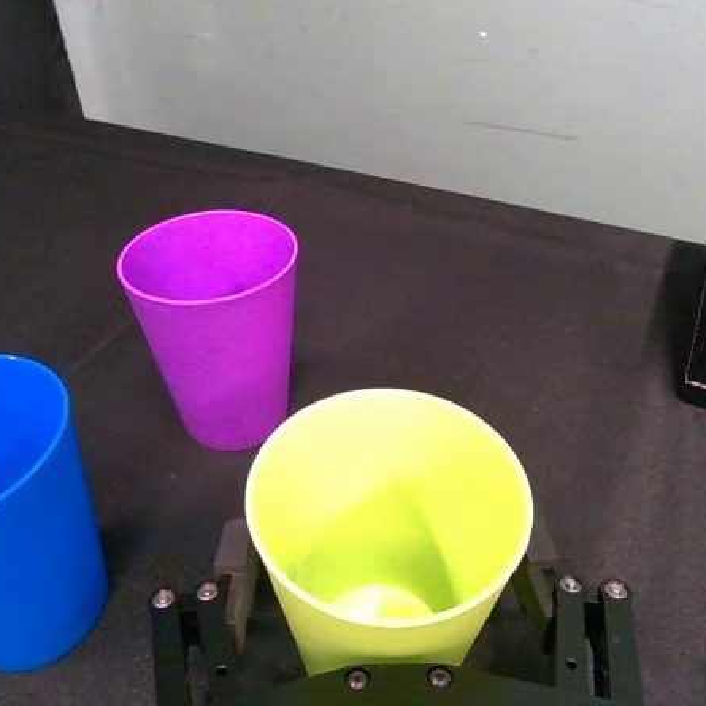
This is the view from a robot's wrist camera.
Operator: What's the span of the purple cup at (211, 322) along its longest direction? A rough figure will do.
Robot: 9cm
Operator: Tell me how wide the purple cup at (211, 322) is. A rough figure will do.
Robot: 5cm
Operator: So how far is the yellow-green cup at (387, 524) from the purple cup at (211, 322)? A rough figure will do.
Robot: 8cm
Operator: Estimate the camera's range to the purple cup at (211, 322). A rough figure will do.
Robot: 20cm
